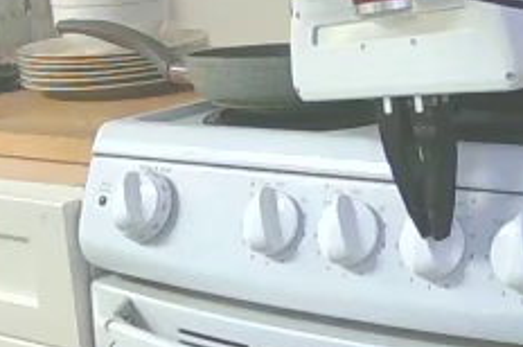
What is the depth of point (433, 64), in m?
0.570
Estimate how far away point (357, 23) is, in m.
0.615
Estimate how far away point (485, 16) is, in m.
0.536
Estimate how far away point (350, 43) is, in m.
0.618
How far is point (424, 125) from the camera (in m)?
0.591
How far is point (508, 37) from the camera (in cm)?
52.7
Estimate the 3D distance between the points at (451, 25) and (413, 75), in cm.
4.5
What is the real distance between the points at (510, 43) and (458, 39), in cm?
3.9
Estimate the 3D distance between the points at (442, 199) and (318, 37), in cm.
14.5
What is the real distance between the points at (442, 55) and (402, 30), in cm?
3.8
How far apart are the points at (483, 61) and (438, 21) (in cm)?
4.3
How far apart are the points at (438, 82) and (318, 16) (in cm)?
11.2
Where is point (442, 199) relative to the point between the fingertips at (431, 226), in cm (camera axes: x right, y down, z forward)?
0.7, -2.0, -0.8
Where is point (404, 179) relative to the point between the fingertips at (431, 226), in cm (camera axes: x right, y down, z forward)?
-1.9, -3.3, -0.4
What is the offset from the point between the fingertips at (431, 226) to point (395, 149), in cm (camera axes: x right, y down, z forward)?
-2.5, -5.2, -0.1
